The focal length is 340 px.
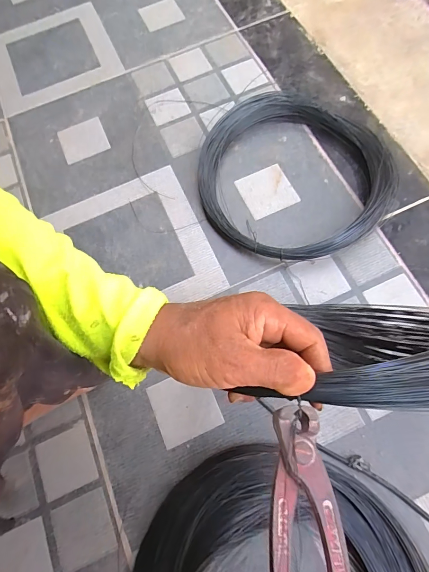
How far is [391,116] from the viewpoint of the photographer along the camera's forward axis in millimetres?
572

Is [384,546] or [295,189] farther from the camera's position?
[295,189]

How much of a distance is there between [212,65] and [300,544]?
2.515ft

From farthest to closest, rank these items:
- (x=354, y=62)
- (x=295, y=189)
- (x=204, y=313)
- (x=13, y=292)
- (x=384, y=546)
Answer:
1. (x=354, y=62)
2. (x=295, y=189)
3. (x=384, y=546)
4. (x=204, y=313)
5. (x=13, y=292)

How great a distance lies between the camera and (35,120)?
24.79 inches

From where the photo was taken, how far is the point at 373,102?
57.8 centimetres

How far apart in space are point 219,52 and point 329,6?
256 millimetres

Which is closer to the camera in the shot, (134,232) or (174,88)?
(134,232)

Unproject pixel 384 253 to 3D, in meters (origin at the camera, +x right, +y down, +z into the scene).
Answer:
(0.252, -0.050, 0.504)

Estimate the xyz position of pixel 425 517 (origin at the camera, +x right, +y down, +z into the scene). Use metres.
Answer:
(0.243, 0.264, 0.410)

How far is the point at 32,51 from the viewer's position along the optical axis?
67.4 centimetres

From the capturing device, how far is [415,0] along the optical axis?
0.68 meters

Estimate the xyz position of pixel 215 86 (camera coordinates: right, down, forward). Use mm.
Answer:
(1, -379, 623)

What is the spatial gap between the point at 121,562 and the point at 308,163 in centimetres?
61.1

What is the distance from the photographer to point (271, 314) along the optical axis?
0.735ft

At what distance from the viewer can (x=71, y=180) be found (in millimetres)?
586

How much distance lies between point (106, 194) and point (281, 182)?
294 millimetres

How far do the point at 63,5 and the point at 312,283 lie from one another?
799mm

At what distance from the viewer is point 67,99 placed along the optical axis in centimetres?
63.3

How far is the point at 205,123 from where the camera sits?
1.939 feet

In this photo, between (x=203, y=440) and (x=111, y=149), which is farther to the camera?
(x=111, y=149)

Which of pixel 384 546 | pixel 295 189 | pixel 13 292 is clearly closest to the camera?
pixel 13 292

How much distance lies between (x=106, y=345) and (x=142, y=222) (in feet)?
1.19
